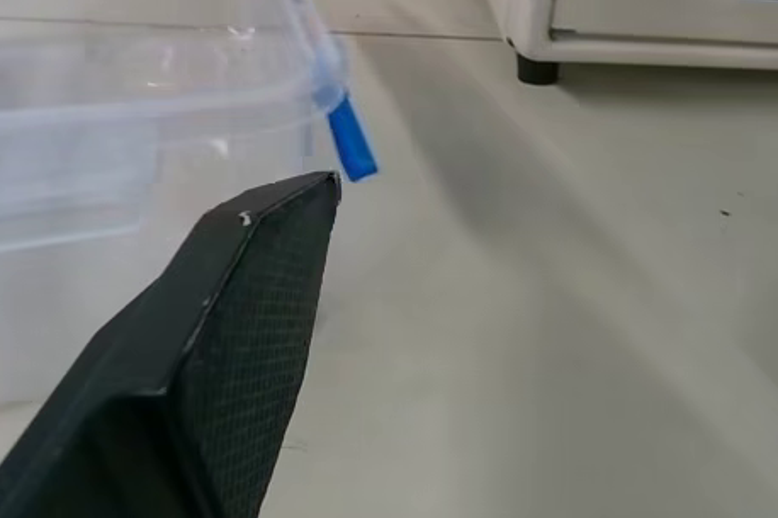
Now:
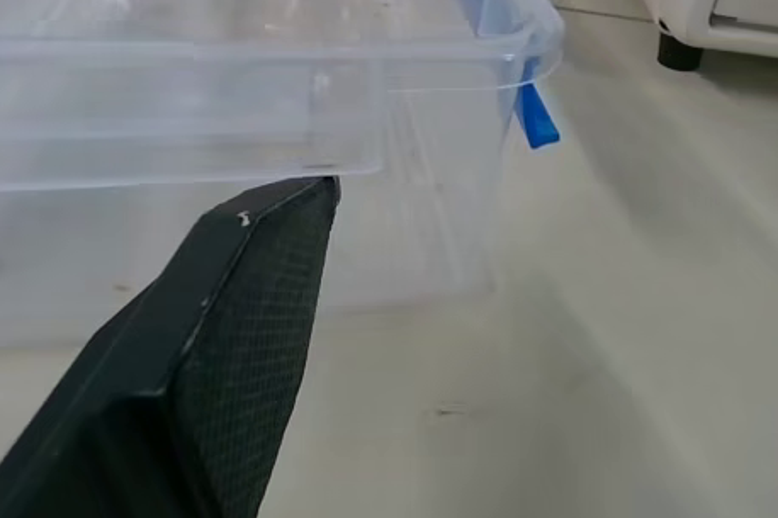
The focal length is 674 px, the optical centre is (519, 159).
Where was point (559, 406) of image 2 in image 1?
[394, 421]
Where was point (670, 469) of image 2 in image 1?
[499, 467]
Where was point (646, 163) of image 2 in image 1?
[497, 177]
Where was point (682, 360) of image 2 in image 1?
[518, 362]
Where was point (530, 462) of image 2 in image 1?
[360, 479]
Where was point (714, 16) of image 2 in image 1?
[553, 30]
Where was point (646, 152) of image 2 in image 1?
[498, 166]
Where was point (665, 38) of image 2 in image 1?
[517, 55]
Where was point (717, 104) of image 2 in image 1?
[572, 113]
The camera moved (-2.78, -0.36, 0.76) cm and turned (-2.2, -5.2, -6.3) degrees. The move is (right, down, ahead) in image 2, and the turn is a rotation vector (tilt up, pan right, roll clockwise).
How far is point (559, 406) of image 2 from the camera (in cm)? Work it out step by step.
Same point in image 1: (394, 421)
Lens distortion: small
Without the rotation = (394, 421) rotated by (2.2, 5.2, 6.3) degrees = (432, 377)
Parallax in x = 432 - 559 = -127 px
Pixels from centre = 432 - 519 = -87 px
Depth = (focal length × move right - pixels from centre × move ahead) / parallax = (674 × (-2.78) - (-87) × 0.76) / (-127) = (-1873.72 - (-66.12)) / (-127) = -1807.6 / (-127) = 14.2 cm
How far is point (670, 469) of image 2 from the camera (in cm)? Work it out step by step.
Same point in image 1: (499, 467)
Lens distortion: small
Without the rotation = (499, 467) rotated by (2.2, 5.2, 6.3) degrees = (528, 435)
Parallax in x = 528 - 670 = -142 px
Pixels from centre = 528 - 519 = 9 px
Depth = (focal length × move right - pixels from centre × move ahead) / parallax = (674 × (-2.78) - 9 × 0.76) / (-142) = (-1873.72 - 6.84) / (-142) = -1880.56 / (-142) = 13.2 cm
